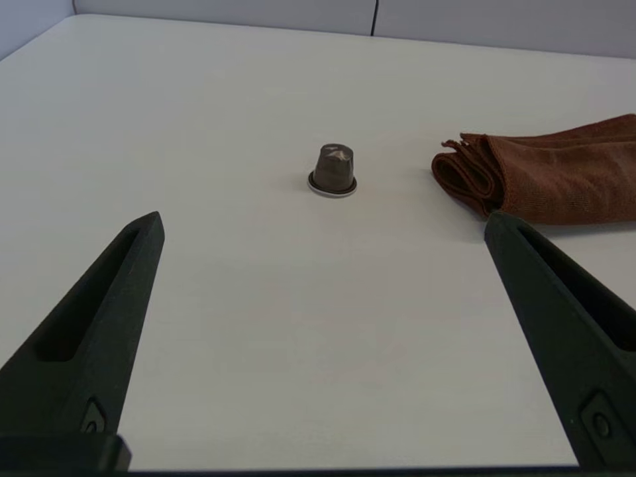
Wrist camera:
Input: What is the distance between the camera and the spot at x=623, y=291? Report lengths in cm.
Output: 26.3 centimeters.
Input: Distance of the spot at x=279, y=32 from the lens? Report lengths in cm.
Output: 59.1 centimeters.
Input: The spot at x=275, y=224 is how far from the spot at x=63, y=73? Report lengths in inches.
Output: 12.9 inches.
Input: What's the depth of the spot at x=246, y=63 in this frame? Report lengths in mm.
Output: 495 millimeters.
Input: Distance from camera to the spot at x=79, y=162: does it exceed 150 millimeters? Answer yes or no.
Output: Yes.
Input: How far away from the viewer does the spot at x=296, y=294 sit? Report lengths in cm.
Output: 23.6 centimeters.
